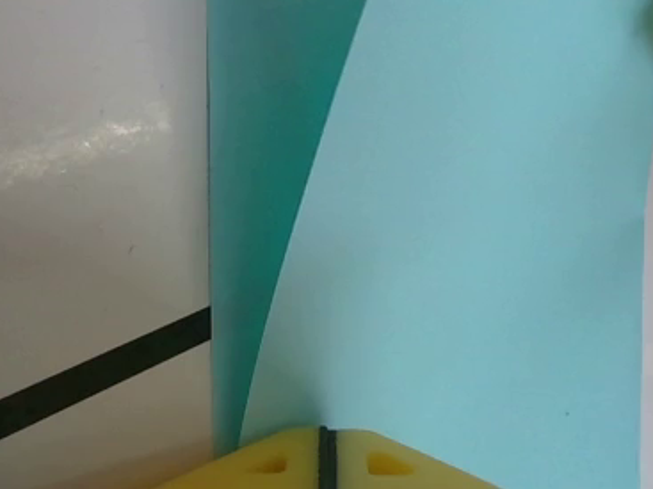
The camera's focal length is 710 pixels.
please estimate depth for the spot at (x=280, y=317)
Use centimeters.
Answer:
9.1 centimeters
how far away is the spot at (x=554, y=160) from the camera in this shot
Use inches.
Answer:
4.8 inches
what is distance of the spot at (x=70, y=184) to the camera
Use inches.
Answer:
2.9 inches
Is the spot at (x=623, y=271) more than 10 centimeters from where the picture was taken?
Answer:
yes
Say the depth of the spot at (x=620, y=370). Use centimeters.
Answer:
14.2 centimeters
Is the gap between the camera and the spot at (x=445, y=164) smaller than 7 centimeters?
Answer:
no
